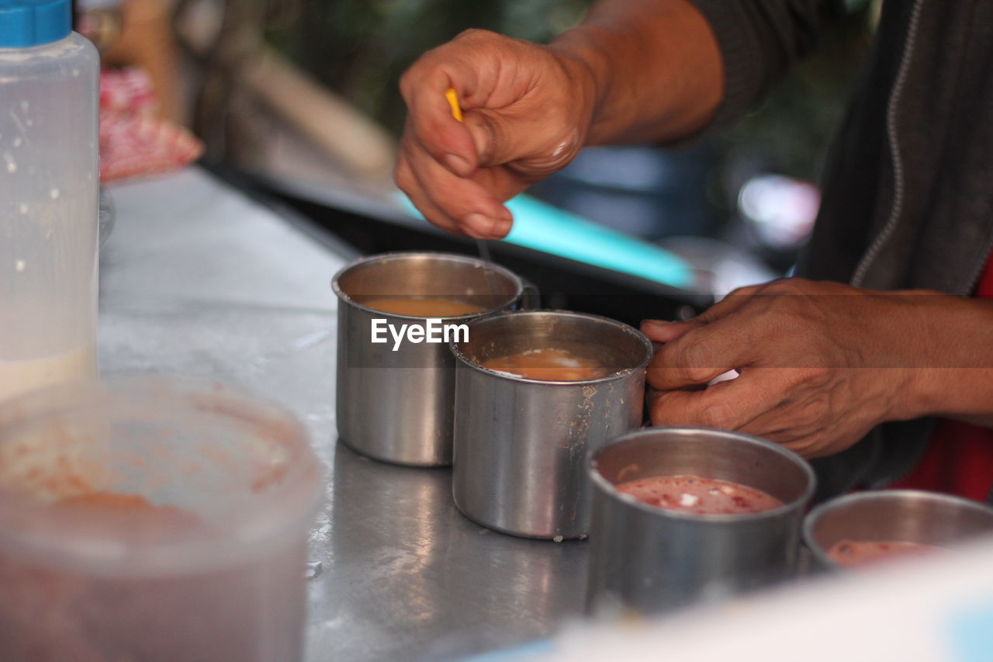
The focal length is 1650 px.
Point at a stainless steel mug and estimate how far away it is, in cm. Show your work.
Location: (539, 418)
Endpoints: (493, 528), (585, 315)
Apparent span = √((585 − 493)² + (528 − 315)²) = 232 px
Physical span ≈ 9.3 cm
Depth = focal length × physical span / apparent span = 1650 × 9.3 / 232 = 66.1 cm
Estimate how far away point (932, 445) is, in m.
0.910
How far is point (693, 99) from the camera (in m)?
0.960
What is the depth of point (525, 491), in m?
0.667
